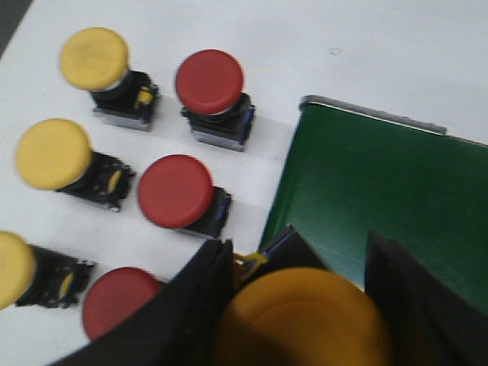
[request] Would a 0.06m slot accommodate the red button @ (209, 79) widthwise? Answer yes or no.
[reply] yes
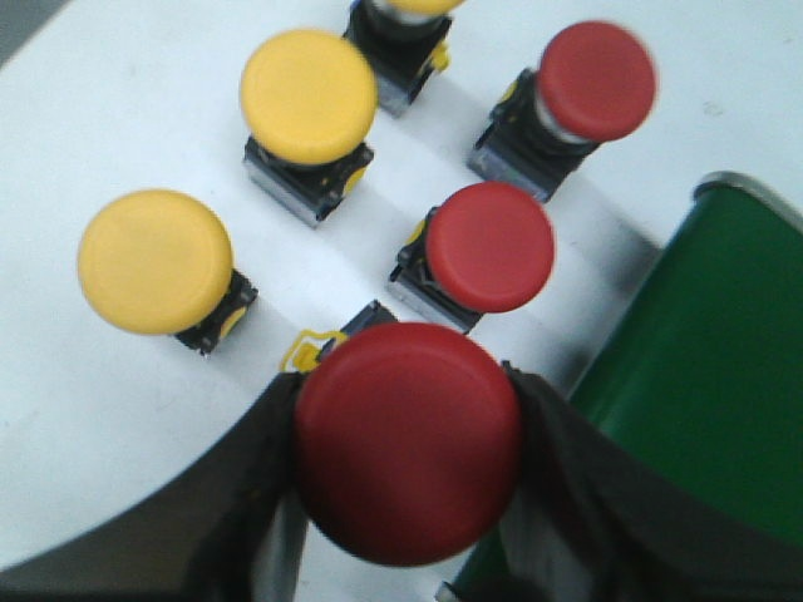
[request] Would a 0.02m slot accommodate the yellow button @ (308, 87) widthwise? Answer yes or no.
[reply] no
